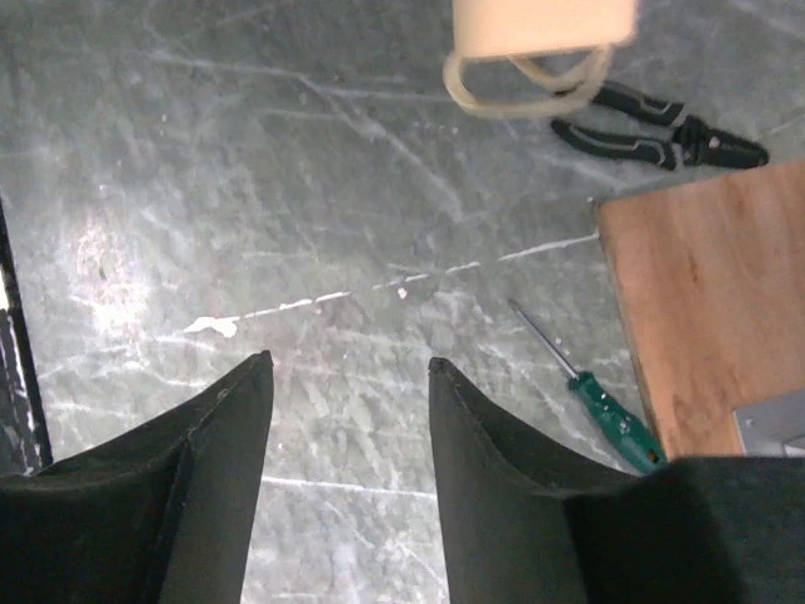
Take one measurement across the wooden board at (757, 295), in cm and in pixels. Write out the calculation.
True span ≈ 16.9 cm
Opposite edges: (726, 177), (783, 393)
Apparent span = √((783 − 726)² + (393 − 177)²) = 223 px
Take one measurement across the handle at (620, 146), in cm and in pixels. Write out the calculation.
True span ≈ 9.7 cm
Opposite edges: (554, 132), (678, 158)
Apparent span = √((678 − 554)² + (158 − 132)²) = 127 px
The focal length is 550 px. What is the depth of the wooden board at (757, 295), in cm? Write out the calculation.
Distance from the camera = focal length × true span ÷ apparent span = 550 × 16.9 ÷ 223 = 41.7 cm
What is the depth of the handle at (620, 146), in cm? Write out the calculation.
Distance from the camera = focal length × true span ÷ apparent span = 550 × 9.7 ÷ 127 = 42.0 cm
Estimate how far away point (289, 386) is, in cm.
38.1
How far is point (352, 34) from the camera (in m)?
0.40
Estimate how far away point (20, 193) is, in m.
0.37
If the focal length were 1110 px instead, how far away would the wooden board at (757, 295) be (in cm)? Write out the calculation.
Distance from the camera = focal length × true span ÷ apparent span = 1110 × 16.9 ÷ 223 = 84.1 cm
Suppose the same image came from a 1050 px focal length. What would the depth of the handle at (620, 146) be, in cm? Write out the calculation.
Distance from the camera = focal length × true span ÷ apparent span = 1050 × 9.7 ÷ 127 = 80.2 cm
